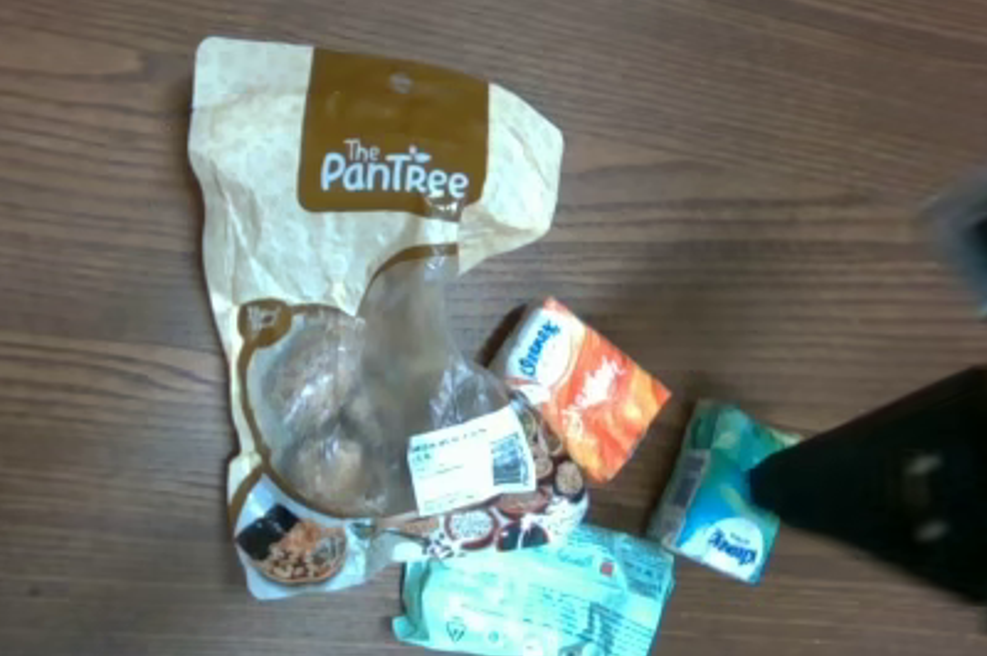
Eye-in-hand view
Q: If I'm facing the camera, should I look to my left or right of the tan Pantree pouch to find the light-green packet at <551, 605>?
Options: right | left
A: left
Q: After a quarter turn clockwise, is the tan Pantree pouch above or below the orange packet at <595, 395>?
Options: above | below
A: above
